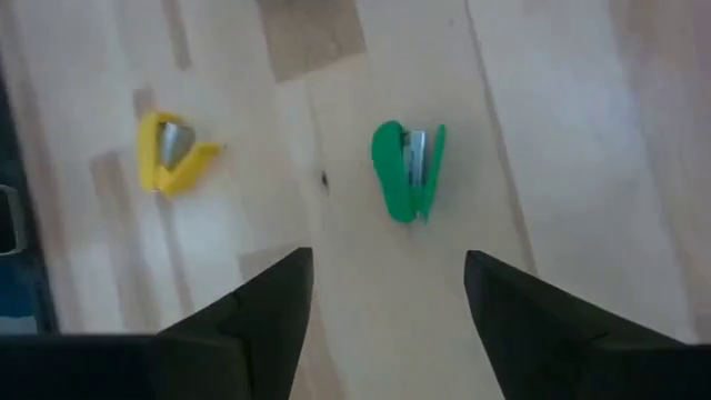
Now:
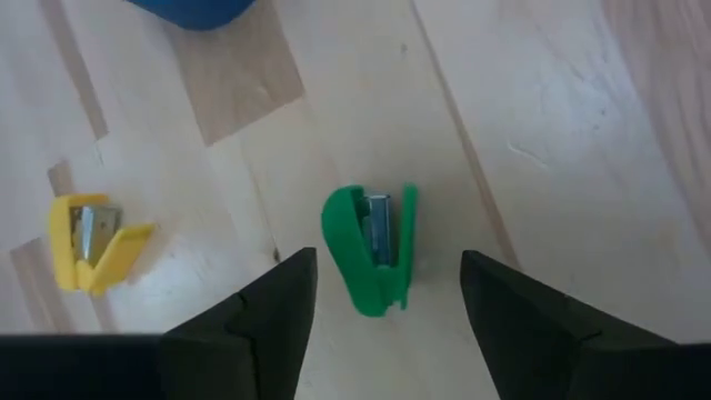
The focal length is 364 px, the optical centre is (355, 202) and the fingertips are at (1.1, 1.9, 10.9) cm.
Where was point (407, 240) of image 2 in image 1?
[435, 168]
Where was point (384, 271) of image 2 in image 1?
[415, 190]
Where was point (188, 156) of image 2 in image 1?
[258, 91]
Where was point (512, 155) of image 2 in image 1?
[527, 111]
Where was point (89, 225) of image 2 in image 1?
[171, 138]
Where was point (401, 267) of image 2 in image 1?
[428, 188]
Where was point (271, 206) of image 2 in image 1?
[325, 138]
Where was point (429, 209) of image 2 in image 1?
[454, 146]
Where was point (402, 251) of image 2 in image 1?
[430, 176]
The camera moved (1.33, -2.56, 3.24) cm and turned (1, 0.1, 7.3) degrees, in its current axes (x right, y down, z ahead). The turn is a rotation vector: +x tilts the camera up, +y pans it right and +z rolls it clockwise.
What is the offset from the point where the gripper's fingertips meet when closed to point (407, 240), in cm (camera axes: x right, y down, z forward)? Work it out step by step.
Match in image 1: (435, 168)
Lens distortion: small
Without the rotation = (435, 168) rotated by (-1, -0.1, -7.3) degrees = (430, 165)
Disparity in y = 165 - 240 = -75 px
Pixels from centre = 165 - 202 = -37 px
Depth = (focal length * move down - pixels from centre * move ahead) / disparity = (364 * (-2.56) - (-37) * 3.24) / (-75) = (-931.84 - (-119.88)) / (-75) = -811.96 / (-75) = 10.8 cm
Right of the camera = (x - centre x) * depth / focal length = (407 - 355) * 10.8 / 364 = 1.5 cm
Down from the camera = (y - centre y) * depth / focal length = (240 - 202) * 10.8 / 364 = 1.1 cm
Offset = (right, down, depth) - fingertips = (1.5, 1.1, 10.8) - (1.1, 1.9, 10.9) = (0.4, -0.8, -0.1) cm
Is that point where the fingertips would close? yes
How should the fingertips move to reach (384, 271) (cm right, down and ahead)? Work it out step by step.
Match in image 1: (415, 190)
Lens distortion: small
Without the rotation = (415, 190) rotated by (-1, -0.1, -7.3) degrees = (413, 189)
Disparity in y = 189 - 271 = -82 px
Pixels from centre = 189 - 202 = -13 px
Depth = (focal length * move down - pixels from centre * move ahead) / disparity = (364 * (-2.56) - (-13) * 3.24) / (-82) = (-931.84 - (-42.12)) / (-82) = -889.72 / (-82) = 10.9 cm
Right of the camera = (x - centre x) * depth / focal length = (384 - 355) * 10.9 / 364 = 0.9 cm
Down from the camera = (y - centre y) * depth / focal length = (271 - 202) * 10.9 / 364 = 2.1 cm
Offset = (right, down, depth) - fingertips = (0.9, 2.1, 10.9) - (1.1, 1.9, 10.9) = (-0.2, 0.2, 0.0) cm
Is that point where the fingertips would close? yes
